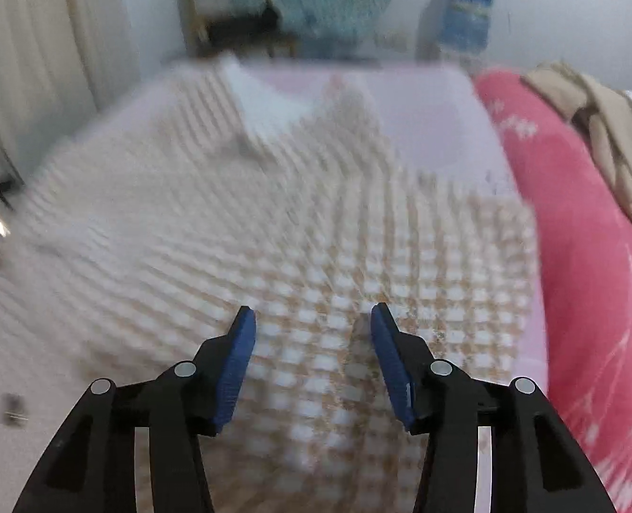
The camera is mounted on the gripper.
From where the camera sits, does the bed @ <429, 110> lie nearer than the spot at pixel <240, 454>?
No
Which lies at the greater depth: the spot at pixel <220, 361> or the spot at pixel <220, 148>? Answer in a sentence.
Of the pair the spot at pixel <220, 361> and the spot at pixel <220, 148>, the one farther out is the spot at pixel <220, 148>.
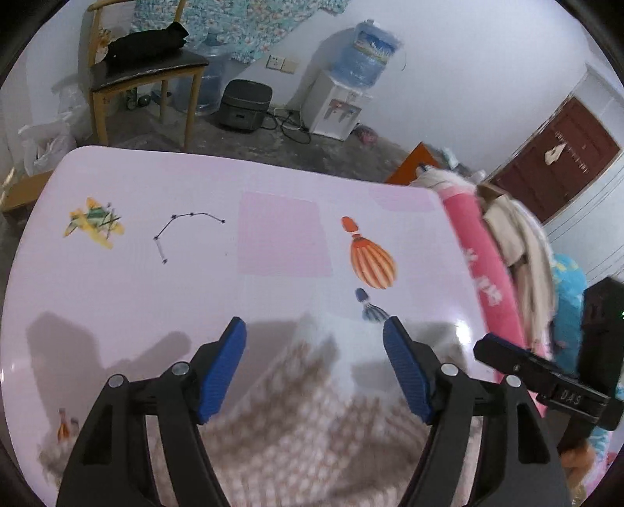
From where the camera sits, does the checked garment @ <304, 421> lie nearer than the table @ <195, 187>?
Yes
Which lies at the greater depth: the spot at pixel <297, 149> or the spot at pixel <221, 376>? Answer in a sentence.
Of the pair the spot at pixel <297, 149> and the spot at pixel <221, 376>, the one farther out is the spot at pixel <297, 149>.
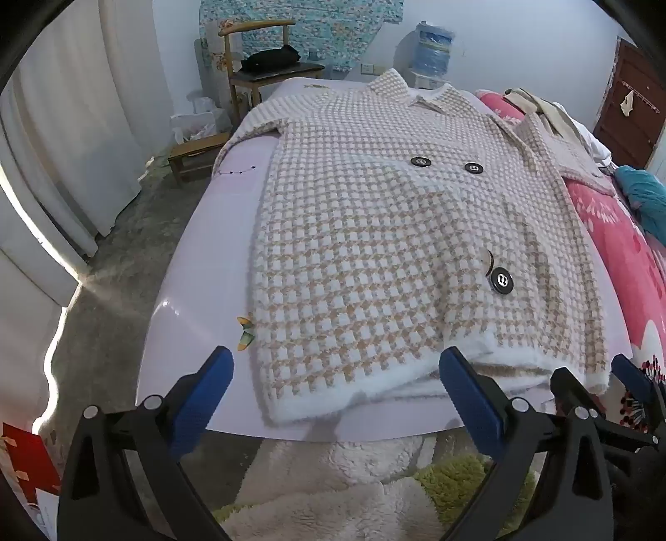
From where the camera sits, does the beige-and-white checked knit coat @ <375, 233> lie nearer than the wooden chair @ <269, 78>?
Yes
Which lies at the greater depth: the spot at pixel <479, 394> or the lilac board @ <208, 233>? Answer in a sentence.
Of the pair the spot at pixel <479, 394> and the lilac board @ <208, 233>, the one farther out is the lilac board @ <208, 233>.
